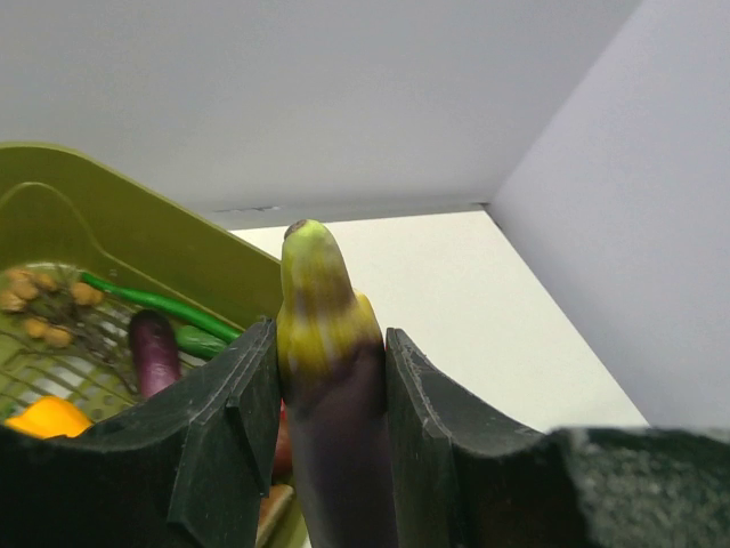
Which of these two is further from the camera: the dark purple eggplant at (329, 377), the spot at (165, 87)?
The spot at (165, 87) is deeper.
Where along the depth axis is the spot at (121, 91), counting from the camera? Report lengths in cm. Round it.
The spot at (121, 91) sits about 50 cm away.
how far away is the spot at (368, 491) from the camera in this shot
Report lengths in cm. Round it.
Approximately 14 cm.
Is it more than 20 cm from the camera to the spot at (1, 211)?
Yes
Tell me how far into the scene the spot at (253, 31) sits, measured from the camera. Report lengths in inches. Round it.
It's about 20 in away.
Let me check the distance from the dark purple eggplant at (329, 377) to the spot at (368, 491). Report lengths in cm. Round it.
My estimate is 4 cm.
